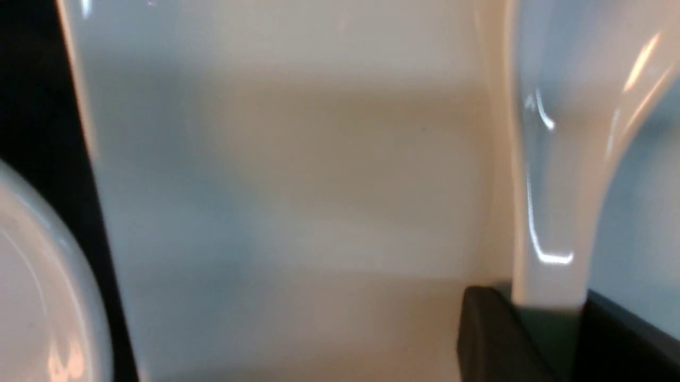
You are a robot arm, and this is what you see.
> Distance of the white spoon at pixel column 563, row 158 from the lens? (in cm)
10.6 centimeters
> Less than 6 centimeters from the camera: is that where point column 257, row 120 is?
No
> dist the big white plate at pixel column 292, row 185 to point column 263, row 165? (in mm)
8 millimeters
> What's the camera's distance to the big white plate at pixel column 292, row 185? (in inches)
4.6 inches
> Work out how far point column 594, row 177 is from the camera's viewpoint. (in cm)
10.6 centimeters
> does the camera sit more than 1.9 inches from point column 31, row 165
Yes
